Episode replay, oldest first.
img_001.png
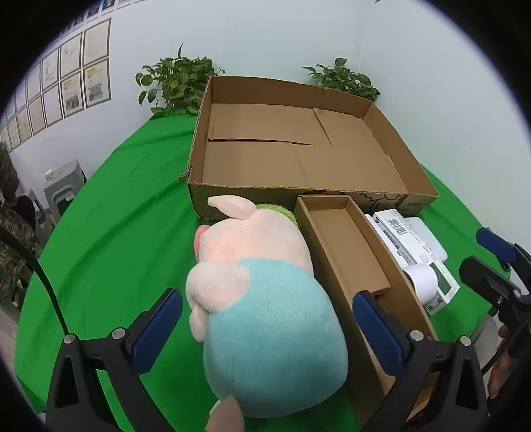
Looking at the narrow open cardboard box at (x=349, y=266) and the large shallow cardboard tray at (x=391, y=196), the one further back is the large shallow cardboard tray.
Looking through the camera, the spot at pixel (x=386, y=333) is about 6.6 cm away.
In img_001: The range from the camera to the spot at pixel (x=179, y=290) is 19.4 cm.
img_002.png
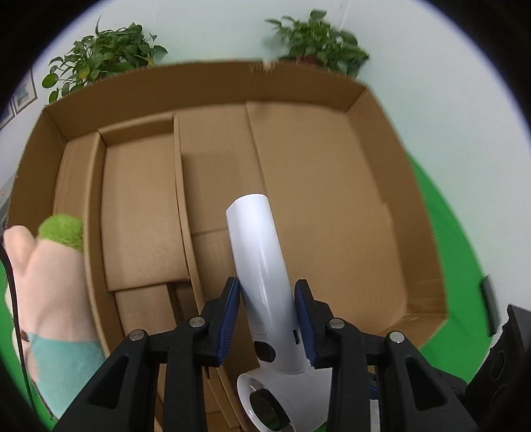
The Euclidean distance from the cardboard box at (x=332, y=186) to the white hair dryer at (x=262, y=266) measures 16.6 cm.
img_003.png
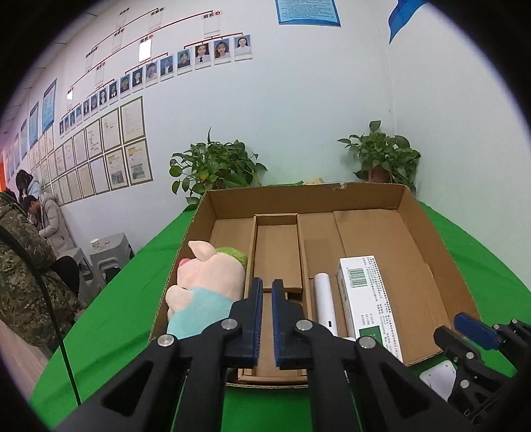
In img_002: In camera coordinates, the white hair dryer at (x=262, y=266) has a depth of 11.3 cm.
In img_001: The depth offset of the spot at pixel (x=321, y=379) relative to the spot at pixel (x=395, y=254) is -13.0 cm.
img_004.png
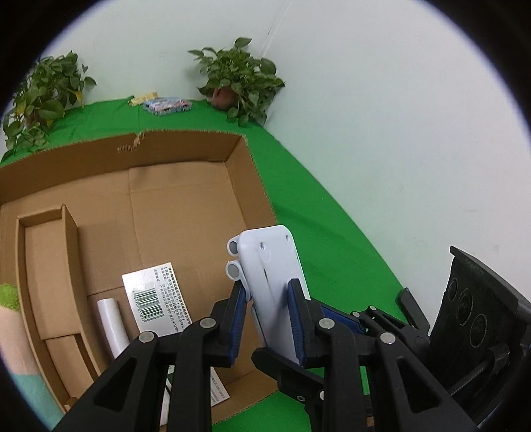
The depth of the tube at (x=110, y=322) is 14.9 cm.
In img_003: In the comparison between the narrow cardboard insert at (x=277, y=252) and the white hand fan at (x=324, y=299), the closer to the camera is the white hand fan.
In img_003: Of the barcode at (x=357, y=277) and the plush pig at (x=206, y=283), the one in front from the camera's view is the plush pig.
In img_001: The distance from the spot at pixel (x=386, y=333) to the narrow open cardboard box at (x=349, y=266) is 13.0 cm.
